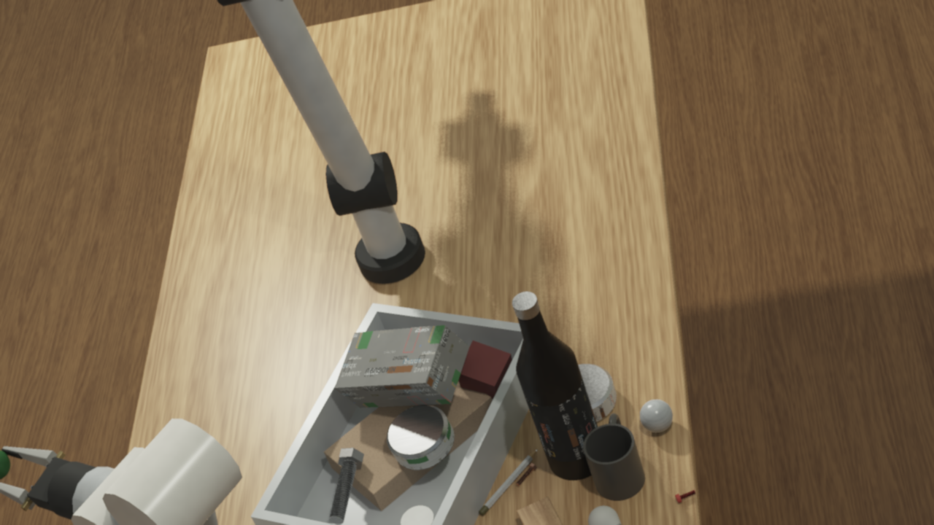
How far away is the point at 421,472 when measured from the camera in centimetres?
227.9

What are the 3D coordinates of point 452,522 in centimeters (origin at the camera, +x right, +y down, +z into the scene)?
(-1.9, 32.6, 215.2)

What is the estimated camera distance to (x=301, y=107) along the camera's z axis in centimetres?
230.4

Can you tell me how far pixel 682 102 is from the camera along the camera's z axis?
3871 millimetres

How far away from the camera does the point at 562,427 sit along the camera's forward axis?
214.6cm

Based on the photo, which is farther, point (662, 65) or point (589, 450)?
point (662, 65)

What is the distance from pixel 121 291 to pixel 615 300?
5.847 feet

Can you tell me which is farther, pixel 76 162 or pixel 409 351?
pixel 76 162

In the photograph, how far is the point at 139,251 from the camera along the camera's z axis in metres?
3.992

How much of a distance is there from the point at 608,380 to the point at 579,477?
142 mm

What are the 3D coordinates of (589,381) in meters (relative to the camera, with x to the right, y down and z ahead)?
(0.163, 0.159, 2.286)

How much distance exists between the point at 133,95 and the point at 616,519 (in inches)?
104.73

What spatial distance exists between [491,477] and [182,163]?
2.142 m

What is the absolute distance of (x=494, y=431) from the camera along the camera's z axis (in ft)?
7.332

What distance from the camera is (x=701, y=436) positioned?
3.185m

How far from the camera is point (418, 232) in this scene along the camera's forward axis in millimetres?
2590

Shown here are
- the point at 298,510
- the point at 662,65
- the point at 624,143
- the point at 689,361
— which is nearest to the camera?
the point at 298,510

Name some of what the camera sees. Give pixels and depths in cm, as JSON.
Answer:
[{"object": "bottle", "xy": [553, 391], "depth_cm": 209.9}, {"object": "box", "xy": [402, 367], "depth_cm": 225.3}]
